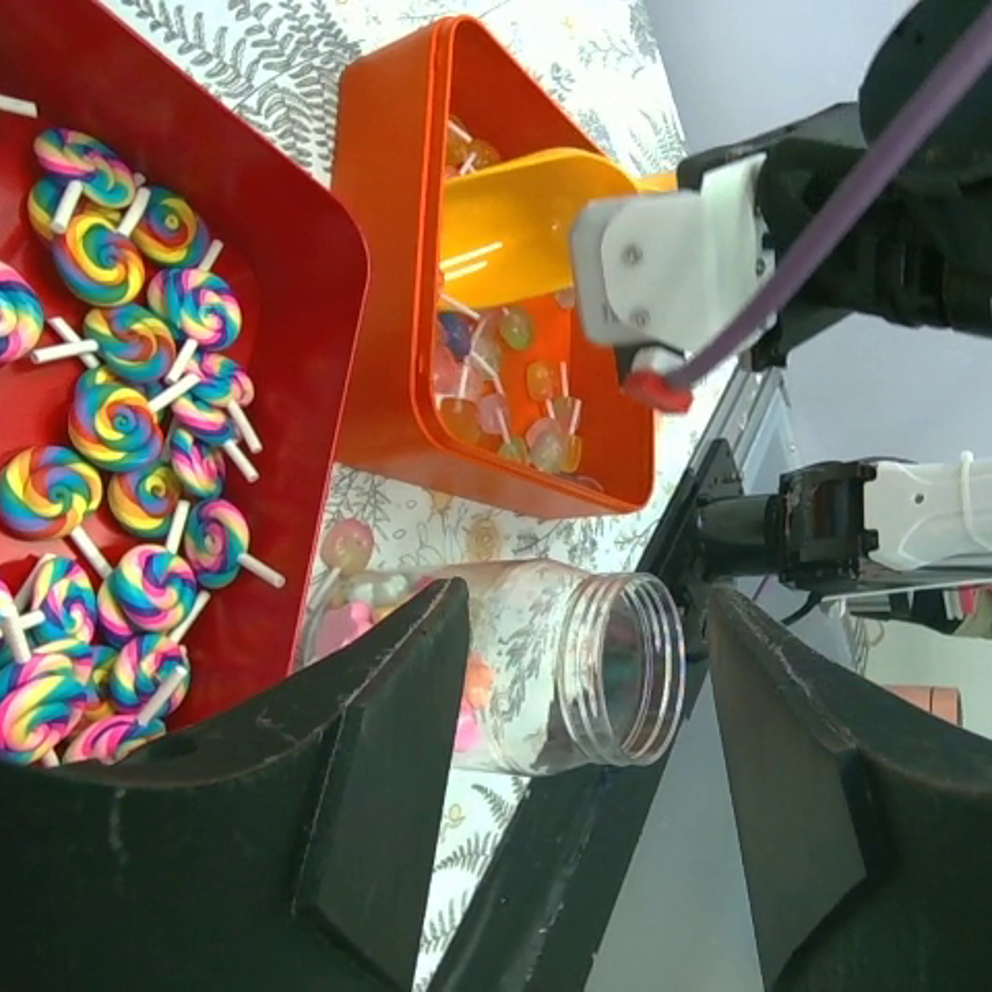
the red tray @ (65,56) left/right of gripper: Left
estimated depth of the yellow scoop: 35.4 centimeters
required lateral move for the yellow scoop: Left
